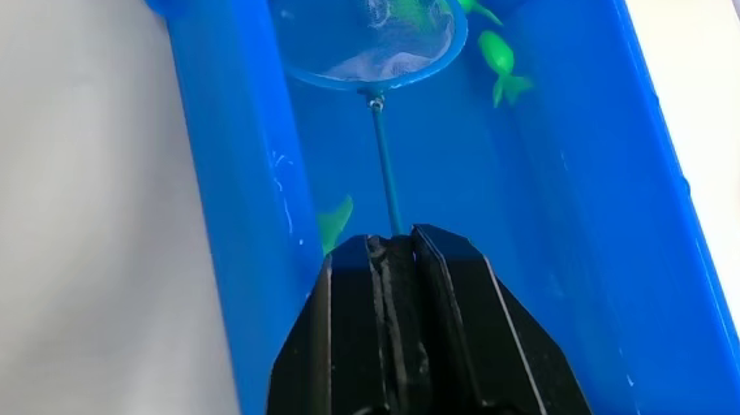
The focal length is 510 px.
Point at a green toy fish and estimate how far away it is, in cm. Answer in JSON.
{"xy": [497, 53], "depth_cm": 25.5}
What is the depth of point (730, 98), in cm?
41.7
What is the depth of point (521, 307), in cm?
6.7
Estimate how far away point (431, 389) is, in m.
0.062
